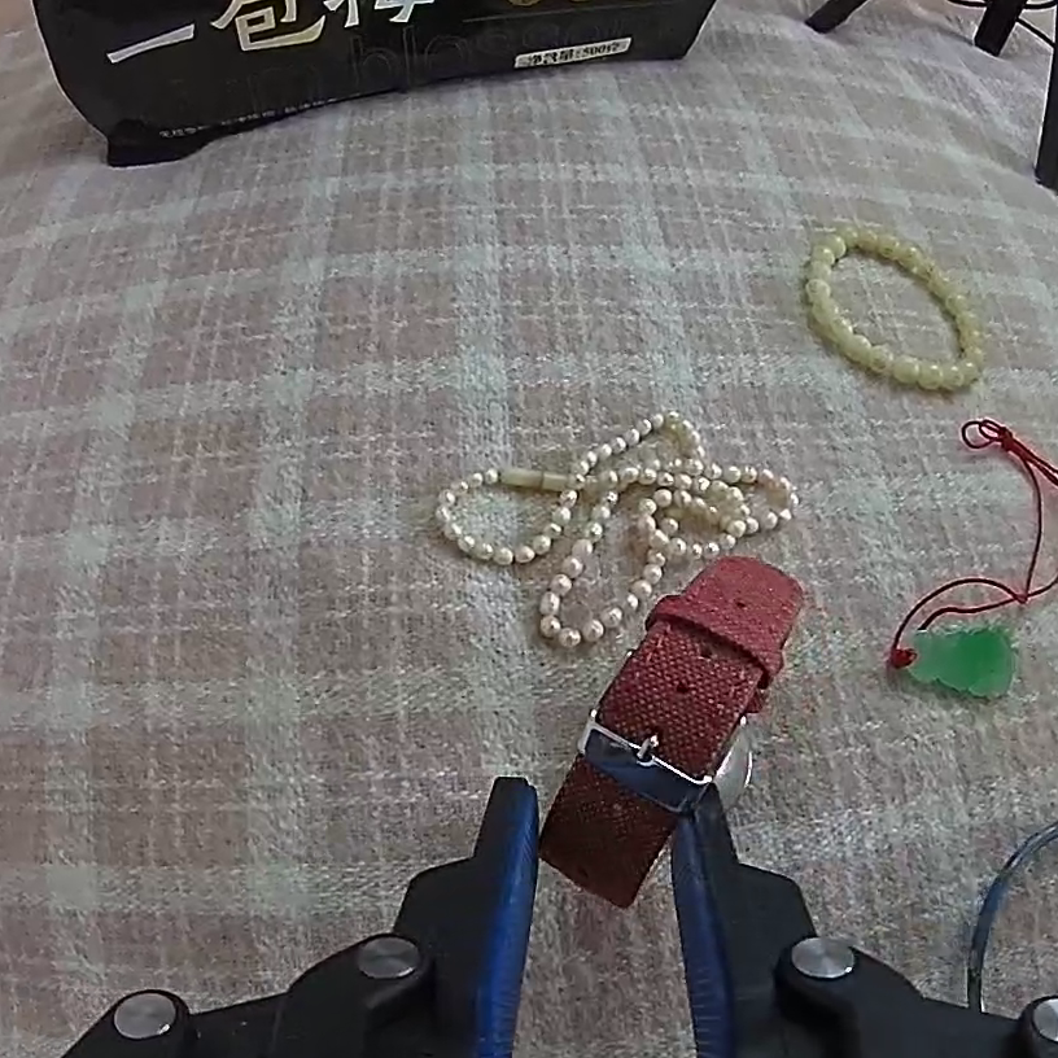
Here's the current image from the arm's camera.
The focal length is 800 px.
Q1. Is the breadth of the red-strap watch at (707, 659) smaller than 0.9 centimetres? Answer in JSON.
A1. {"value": false}

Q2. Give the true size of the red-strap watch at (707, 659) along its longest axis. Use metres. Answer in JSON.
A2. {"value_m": 0.060}

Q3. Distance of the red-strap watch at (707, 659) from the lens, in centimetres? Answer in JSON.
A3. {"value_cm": 11.6}

